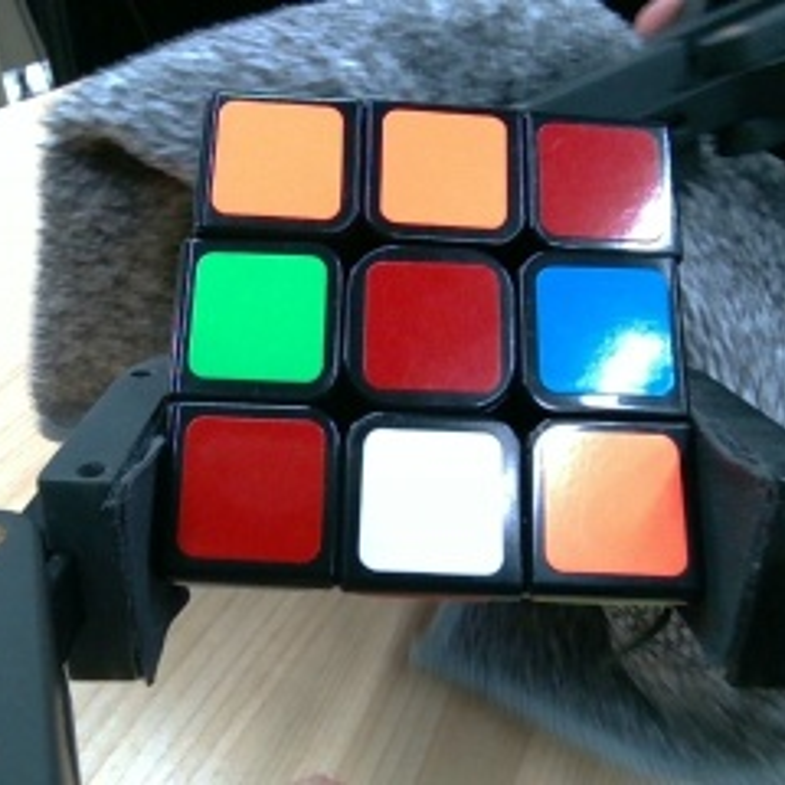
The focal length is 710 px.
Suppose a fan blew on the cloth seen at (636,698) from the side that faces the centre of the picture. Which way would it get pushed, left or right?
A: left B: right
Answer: B
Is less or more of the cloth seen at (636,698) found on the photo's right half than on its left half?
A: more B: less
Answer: A
